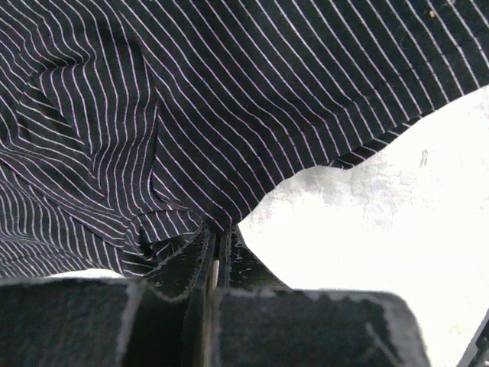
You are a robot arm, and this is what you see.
- How far sideways must you move the gripper to be aligned with the cloth at x=119, y=116 (millimetres)?
- left by 46 millimeters
- Determine if the end effector, advanced 20 millimeters along its pointing direction, would still be short of the cloth at x=119, y=116. Answer yes or no.
- yes
